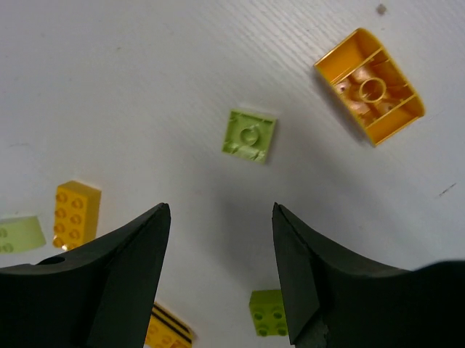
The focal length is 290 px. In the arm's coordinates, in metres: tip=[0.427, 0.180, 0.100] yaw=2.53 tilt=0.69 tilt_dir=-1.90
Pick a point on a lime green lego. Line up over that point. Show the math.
Lime green lego: pixel (249, 132)
Going straight down, the gripper lands at: (247, 176)
Error right in the picture ≈ 0.004 m
Error up in the picture ≈ 0.037 m
Picture right, in the arm's axes = (cos(yaw), sin(yaw)) = (cos(2.53), sin(2.53)) = (-0.819, 0.574)
Picture up, in the arm's axes = (-sin(yaw), cos(yaw)) = (-0.574, -0.819)
Move = error right × picture right + error up × picture up = 0.004 × (-0.819, 0.574) + 0.037 × (-0.574, -0.819) = (-0.025, -0.028) m
Target = tip + move = (0.427, 0.180) + (-0.025, -0.028) = (0.402, 0.152) m
Distance to move = √((-0.025)² + (-0.028)²) = 0.038 m
Already lined up (within 0.02 m)? 0.038 ≥ 0.02, so no
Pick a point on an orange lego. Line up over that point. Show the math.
Orange lego: pixel (359, 69)
Going straight down, the gripper lands at: (247, 176)
Error right in the picture ≈ 0.068 m
Error up in the picture ≈ 0.074 m
Picture right, in the arm's axes = (cos(yaw), sin(yaw)) = (cos(2.53), sin(2.53)) = (-0.819, 0.574)
Picture up, in the arm's axes = (-sin(yaw), cos(yaw)) = (-0.574, -0.819)
Move = error right × picture right + error up × picture up = 0.068 × (-0.819, 0.574) + 0.074 × (-0.574, -0.819) = (-0.098, -0.022) m
Target = tip + move = (0.427, 0.180) + (-0.098, -0.022) = (0.329, 0.158) m
Distance to move = √((-0.098)² + (-0.022)²) = 0.100 m
Already lined up (within 0.02 m)? 0.100 ≥ 0.02, so no
